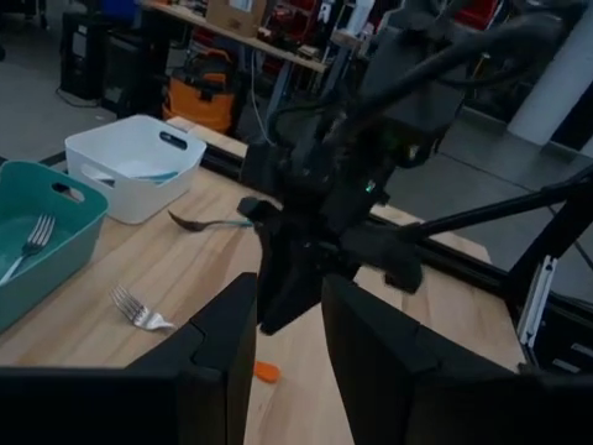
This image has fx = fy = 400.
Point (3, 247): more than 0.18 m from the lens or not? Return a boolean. True
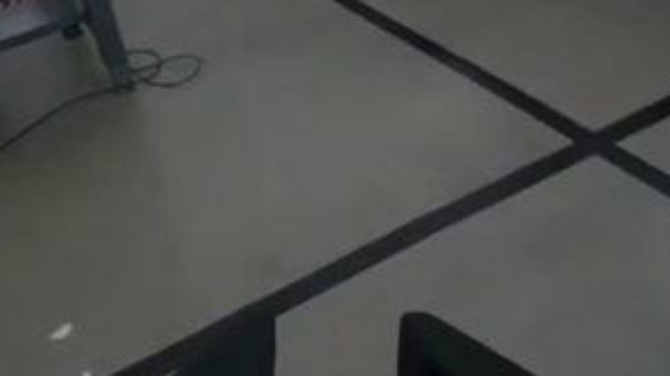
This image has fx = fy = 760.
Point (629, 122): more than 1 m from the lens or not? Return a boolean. True
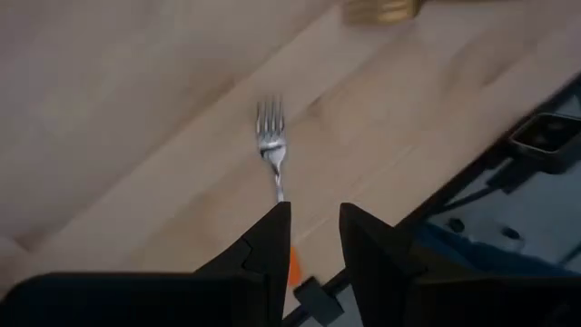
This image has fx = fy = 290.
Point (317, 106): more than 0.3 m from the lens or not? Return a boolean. False
